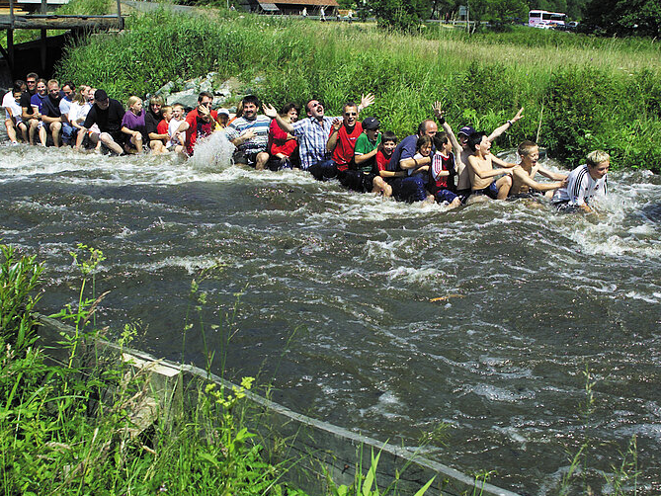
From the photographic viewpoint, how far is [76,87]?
63.6 ft

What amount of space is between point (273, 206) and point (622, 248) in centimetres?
482

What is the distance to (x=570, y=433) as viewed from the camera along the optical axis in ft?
14.2

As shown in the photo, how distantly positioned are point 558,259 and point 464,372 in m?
3.10

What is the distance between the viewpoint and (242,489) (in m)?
2.82

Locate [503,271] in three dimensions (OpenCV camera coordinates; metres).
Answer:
(1.87, 0.25, 7.32)

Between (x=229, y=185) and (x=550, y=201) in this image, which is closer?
(x=550, y=201)

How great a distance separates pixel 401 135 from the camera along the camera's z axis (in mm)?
13590

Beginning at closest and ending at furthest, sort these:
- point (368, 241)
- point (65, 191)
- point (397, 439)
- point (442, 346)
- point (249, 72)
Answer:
1. point (397, 439)
2. point (442, 346)
3. point (368, 241)
4. point (65, 191)
5. point (249, 72)

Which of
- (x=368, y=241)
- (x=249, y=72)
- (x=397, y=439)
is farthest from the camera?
(x=249, y=72)

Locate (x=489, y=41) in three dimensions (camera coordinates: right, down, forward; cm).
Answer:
(557, -724, 2372)

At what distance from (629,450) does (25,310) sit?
376 cm

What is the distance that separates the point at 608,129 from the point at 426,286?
24.1 feet

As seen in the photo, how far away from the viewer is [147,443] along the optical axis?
3.39 m

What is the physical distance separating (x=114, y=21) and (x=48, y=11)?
7.93 m

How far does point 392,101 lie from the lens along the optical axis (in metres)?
14.6

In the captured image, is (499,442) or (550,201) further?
(550,201)

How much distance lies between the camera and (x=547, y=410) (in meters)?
4.63

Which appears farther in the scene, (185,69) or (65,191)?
(185,69)

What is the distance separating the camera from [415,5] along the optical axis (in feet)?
190

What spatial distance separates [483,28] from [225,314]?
63.3 metres

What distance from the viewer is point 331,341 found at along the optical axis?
5.65m

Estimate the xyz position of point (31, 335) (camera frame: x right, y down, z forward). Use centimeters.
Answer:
(-175, 51, 404)
